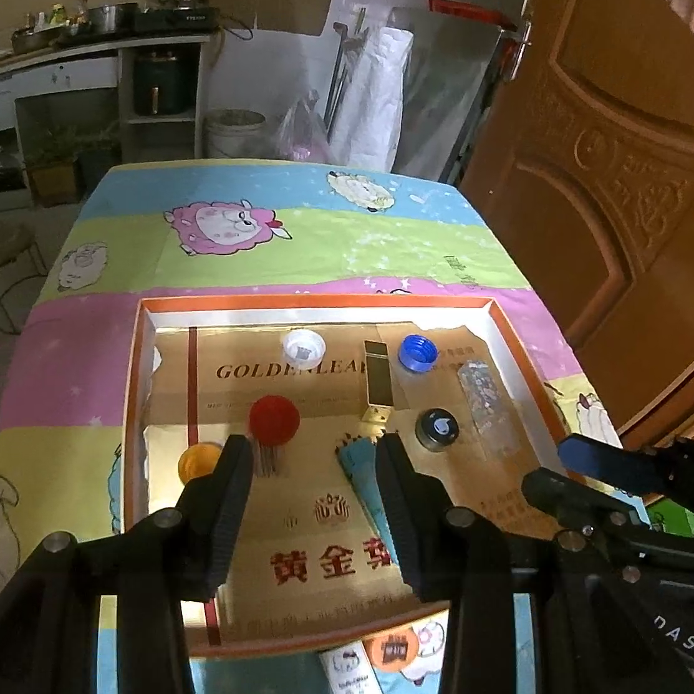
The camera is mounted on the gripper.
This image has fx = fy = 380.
Prompt: If the robot was trying to centre the patterned packet at (x=486, y=405), did its aim overshoot to the right?
Response: no

Prompt: To shift a digital zoom from framing the red cap at (x=274, y=419) to framing the black cap at (x=436, y=429), which horizontal direction must the view pan in the image, left or right?
Response: right

Prompt: If the wrist camera rolled 180 degrees about its lens axis, on which side of the red cap at (x=274, y=419) would the orange disc appear, left or right?
Response: left

